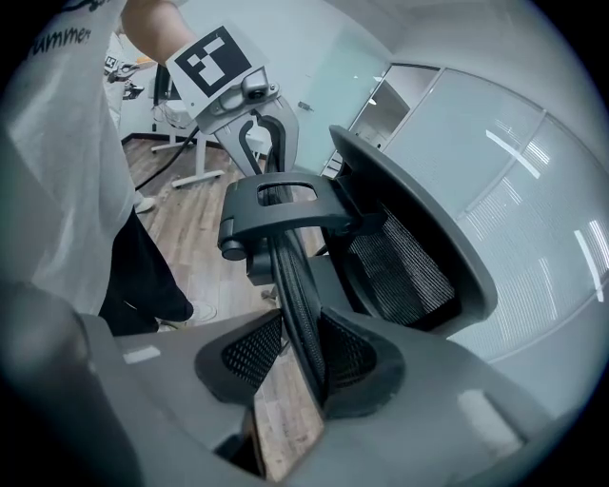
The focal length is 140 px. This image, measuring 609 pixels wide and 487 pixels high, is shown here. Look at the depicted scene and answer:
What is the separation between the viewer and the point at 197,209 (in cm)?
122.2

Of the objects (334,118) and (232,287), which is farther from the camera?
(334,118)

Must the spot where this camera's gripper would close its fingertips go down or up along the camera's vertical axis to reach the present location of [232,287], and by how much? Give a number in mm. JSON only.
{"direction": "down", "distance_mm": 301}

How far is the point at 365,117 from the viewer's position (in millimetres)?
2210

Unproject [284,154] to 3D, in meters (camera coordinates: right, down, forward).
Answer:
(-0.027, -0.116, 0.175)

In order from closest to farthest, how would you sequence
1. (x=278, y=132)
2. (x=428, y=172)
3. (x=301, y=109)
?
(x=278, y=132) → (x=428, y=172) → (x=301, y=109)

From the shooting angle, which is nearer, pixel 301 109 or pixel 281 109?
pixel 281 109

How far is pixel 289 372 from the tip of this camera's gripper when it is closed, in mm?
1123

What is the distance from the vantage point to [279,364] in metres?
0.819

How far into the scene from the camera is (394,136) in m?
1.338

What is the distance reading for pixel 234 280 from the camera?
1053 mm

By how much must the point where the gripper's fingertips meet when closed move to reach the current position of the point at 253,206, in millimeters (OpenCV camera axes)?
(-35, -82, 8)

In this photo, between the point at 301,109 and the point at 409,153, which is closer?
the point at 409,153

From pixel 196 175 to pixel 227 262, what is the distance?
1.110 metres

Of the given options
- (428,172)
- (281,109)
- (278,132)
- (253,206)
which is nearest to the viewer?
(253,206)

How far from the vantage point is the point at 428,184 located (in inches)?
41.40

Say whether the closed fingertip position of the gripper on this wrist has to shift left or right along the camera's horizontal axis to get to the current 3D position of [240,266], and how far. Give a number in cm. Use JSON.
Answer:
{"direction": "left", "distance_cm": 53.1}

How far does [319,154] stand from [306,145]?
0.312m

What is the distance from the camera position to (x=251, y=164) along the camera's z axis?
0.555ft

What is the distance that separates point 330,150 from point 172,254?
9.167 feet

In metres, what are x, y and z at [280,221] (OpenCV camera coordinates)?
(-0.019, -0.016, 0.110)

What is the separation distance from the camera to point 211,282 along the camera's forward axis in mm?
954

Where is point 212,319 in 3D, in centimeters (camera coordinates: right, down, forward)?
(-62.6, 53.1, 81.9)

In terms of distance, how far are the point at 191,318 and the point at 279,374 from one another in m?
0.701

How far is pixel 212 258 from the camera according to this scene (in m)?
1.060

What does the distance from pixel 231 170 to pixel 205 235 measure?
115.8cm

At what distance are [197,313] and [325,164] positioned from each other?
2959mm
